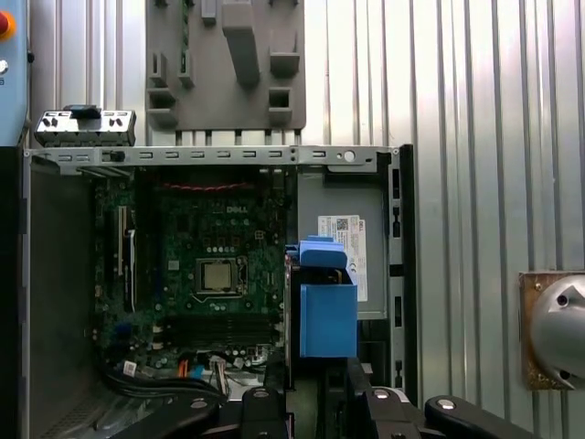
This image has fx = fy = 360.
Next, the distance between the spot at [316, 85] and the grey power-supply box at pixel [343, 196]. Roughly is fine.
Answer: approx. 23 centimetres
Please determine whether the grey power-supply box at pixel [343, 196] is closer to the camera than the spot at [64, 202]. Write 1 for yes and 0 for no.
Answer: 1
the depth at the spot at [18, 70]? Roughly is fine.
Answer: approx. 43 centimetres
